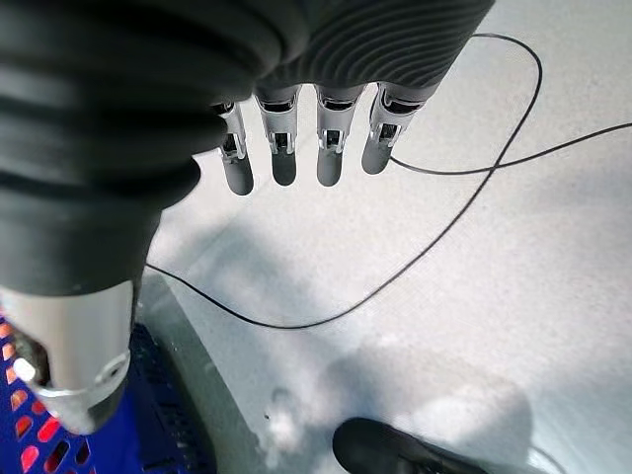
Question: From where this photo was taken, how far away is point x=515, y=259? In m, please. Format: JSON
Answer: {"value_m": 0.485}

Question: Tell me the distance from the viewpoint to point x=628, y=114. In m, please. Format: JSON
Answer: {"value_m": 0.506}

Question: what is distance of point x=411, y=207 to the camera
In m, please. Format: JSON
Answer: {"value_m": 0.564}

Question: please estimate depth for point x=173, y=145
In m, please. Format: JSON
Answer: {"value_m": 0.056}

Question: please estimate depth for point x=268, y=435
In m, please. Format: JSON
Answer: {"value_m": 0.500}

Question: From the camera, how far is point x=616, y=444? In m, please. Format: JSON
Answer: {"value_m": 0.375}

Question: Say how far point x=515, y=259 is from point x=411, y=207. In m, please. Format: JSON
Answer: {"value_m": 0.180}

